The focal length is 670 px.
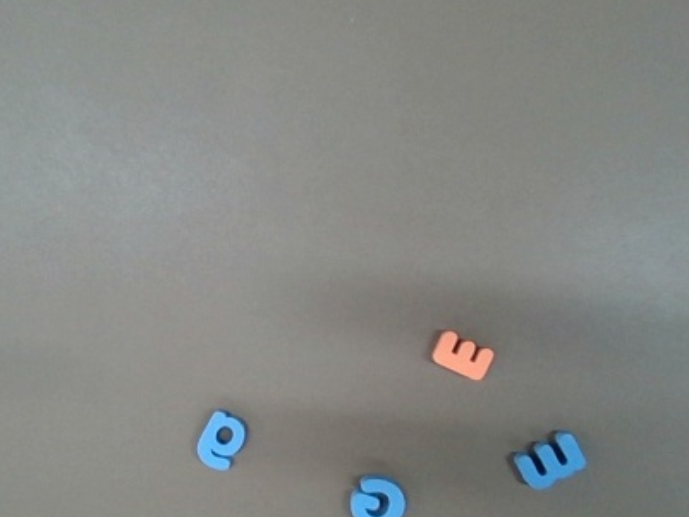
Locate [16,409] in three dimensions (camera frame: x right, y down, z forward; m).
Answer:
(-0.200, 0.092, 0.384)

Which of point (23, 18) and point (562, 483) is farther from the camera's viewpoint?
point (562, 483)

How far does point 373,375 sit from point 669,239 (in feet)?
0.626

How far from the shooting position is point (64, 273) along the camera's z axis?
0.385m

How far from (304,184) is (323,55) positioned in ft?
0.242

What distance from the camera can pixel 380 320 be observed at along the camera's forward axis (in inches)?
15.65

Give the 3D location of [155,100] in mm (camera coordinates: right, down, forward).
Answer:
(-110, -91, 386)

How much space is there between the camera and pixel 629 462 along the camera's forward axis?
0.408 metres

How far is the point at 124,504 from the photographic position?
0.390 meters

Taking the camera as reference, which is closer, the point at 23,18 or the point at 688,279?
the point at 23,18

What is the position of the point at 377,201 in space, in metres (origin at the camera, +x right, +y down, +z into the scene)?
(0.018, -0.032, 0.396)

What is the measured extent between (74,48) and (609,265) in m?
0.336

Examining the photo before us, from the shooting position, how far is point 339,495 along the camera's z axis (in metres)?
0.398

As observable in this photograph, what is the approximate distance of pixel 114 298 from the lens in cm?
38.7

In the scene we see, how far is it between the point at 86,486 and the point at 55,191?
7.10 inches

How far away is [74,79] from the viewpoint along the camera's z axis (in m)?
0.383

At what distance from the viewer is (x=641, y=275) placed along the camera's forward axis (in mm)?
406

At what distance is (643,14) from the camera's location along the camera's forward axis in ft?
1.322

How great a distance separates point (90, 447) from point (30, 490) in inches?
1.86

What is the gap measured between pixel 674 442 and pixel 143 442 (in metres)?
0.323
